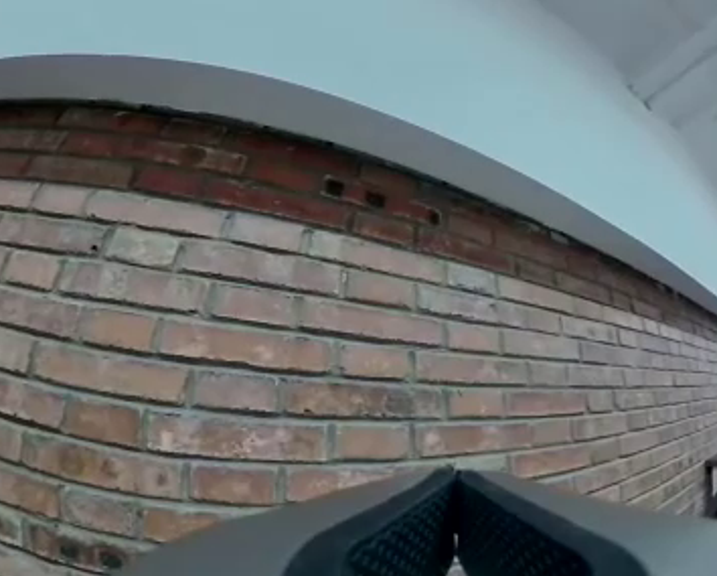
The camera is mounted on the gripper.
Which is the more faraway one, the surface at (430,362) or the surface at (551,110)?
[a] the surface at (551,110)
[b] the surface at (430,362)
[a] the surface at (551,110)
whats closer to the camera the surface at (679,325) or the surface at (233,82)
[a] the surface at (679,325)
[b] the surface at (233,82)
[b] the surface at (233,82)
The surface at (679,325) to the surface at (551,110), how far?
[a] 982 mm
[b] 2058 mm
[a] 982 mm
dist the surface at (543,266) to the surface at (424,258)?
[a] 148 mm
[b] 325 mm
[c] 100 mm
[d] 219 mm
[b] 325 mm
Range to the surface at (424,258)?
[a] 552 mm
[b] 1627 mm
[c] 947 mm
[a] 552 mm
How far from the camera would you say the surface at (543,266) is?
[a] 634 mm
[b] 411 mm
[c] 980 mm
[a] 634 mm
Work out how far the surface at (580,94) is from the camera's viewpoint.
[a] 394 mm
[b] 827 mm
[b] 827 mm
